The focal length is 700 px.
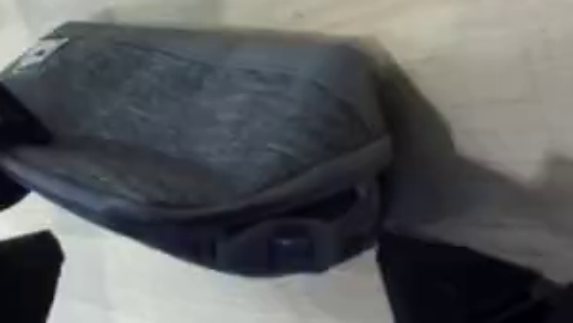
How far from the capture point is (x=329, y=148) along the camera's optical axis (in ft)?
0.688

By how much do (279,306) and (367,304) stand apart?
0.050 meters

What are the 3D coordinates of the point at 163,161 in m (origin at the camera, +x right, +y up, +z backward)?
(-0.040, 0.000, -0.222)

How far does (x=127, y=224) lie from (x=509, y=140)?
0.118 metres

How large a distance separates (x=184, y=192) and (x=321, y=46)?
72 mm

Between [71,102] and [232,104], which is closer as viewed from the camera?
[232,104]

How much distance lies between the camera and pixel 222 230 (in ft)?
0.659

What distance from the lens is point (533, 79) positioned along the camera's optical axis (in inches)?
8.22

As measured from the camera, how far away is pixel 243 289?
1.044 ft

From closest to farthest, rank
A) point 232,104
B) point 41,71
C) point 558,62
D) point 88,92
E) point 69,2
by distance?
point 558,62
point 232,104
point 88,92
point 41,71
point 69,2

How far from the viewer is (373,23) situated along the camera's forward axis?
244mm

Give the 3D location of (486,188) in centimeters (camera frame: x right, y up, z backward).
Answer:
(6.1, -0.9, -22.5)

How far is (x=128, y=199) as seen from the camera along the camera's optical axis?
0.686 ft

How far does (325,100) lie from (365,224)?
41 mm

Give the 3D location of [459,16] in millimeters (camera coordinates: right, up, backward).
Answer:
(52, 44, -221)

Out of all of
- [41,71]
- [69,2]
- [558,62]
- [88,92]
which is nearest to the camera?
[558,62]

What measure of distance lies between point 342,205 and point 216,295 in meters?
0.143

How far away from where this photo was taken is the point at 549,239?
213 mm

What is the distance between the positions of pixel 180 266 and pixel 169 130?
5.36 inches

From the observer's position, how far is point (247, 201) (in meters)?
0.200

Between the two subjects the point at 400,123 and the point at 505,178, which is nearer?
the point at 505,178

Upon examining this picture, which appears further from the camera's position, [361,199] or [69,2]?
[69,2]

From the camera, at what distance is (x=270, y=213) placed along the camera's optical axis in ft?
0.663
